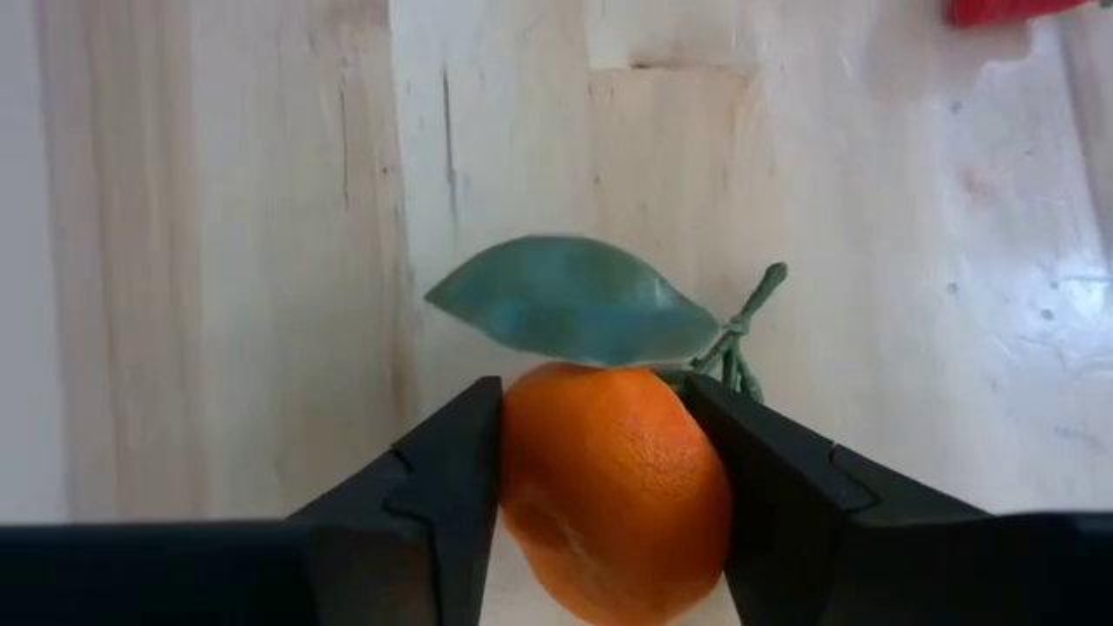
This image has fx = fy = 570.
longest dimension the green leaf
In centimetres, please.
5.1
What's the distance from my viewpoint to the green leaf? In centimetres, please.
10.0
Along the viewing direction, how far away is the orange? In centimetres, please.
8.0
